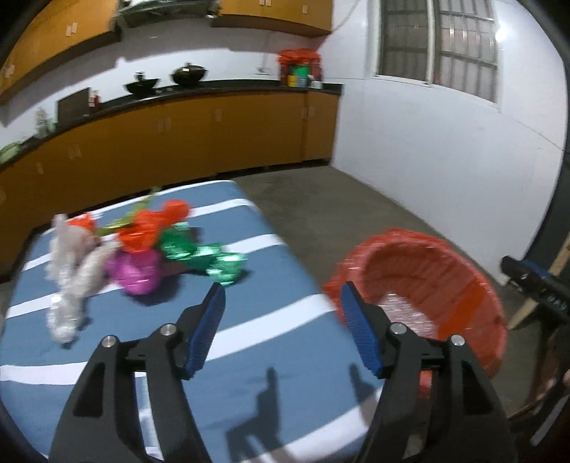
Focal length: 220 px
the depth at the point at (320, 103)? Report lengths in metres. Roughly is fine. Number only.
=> 1.70
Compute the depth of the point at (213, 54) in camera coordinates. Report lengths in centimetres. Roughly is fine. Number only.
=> 147
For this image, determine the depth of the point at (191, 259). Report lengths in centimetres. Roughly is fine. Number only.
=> 25
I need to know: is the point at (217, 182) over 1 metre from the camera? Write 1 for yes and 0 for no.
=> 0
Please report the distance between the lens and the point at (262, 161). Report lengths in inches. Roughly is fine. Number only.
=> 71
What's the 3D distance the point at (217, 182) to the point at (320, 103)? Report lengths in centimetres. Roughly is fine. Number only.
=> 166
